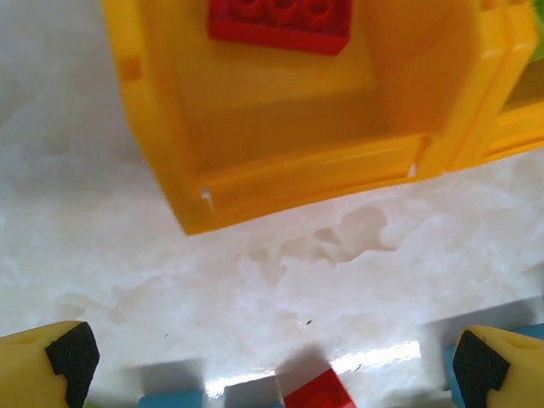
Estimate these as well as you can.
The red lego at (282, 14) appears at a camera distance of 162 millimetres.
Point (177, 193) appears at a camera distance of 133 millimetres.
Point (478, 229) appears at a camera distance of 205 millimetres.
